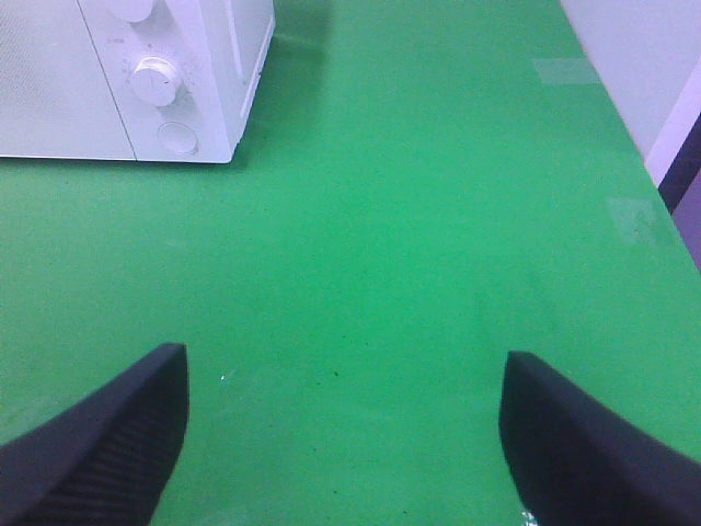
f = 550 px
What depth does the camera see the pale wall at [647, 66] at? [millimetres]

552 mm

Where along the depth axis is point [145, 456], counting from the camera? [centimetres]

9.2 cm

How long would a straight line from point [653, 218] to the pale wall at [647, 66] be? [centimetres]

16.3 cm

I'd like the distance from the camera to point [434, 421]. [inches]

14.9 in

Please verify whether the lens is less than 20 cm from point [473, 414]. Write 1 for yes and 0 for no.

0

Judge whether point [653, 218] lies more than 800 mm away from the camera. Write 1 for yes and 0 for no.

0

